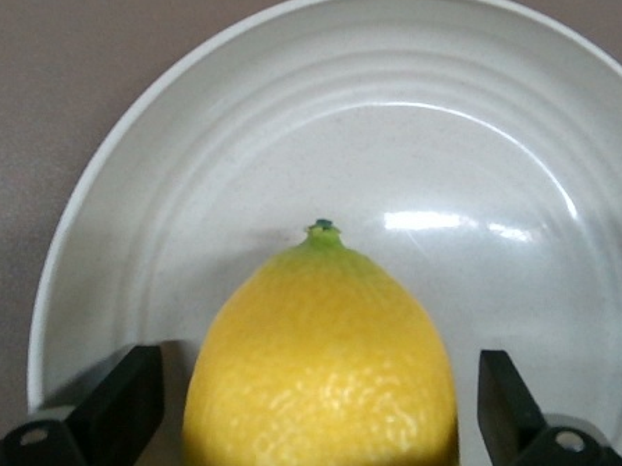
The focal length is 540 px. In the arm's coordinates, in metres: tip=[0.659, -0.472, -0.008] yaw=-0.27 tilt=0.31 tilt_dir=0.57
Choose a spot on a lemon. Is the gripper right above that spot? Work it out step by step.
Lemon: at (320, 395)
Going straight down, the gripper lands at: (321, 375)
Error right in the picture ≈ -0.009 m
Error up in the picture ≈ 0.011 m, after correcting for the viewing angle (in raw pixels, the point is below the landing spot)
Picture right, in the arm's axes = (cos(yaw), sin(yaw)) = (cos(-0.27), sin(-0.27)) = (0.964, -0.267)
Picture up, in the arm's axes = (-sin(yaw), cos(yaw)) = (0.267, 0.964)
Move = error right * picture right + error up * picture up = -0.009 * (0.964, -0.267) + 0.011 * (0.267, 0.964) = (-0.006, 0.013) m
New position = tip + move = (0.659, -0.472) + (-0.006, 0.013) = (0.653, -0.459) m
Length of the move = sqrt((-0.006)^2 + 0.013^2) = 0.014 m
Lined up (within 0.02 m)? 0.014 < 0.02, so yes
